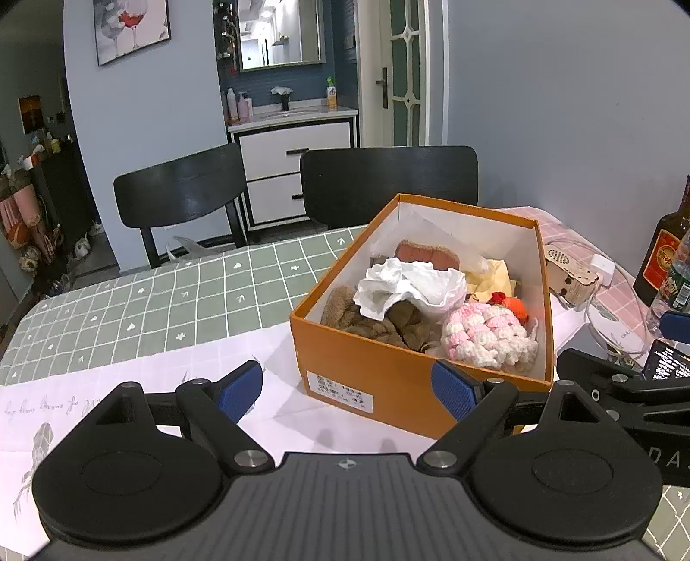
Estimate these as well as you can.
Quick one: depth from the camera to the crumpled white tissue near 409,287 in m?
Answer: 0.292
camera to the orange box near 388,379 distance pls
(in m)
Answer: 0.249
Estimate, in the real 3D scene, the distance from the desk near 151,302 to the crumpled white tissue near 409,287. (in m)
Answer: 0.416
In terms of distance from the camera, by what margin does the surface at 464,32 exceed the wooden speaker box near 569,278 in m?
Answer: 0.317
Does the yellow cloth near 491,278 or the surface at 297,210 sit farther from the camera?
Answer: surface at 297,210
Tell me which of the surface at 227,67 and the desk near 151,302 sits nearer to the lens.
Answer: desk near 151,302
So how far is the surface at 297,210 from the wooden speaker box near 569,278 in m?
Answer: 1.814
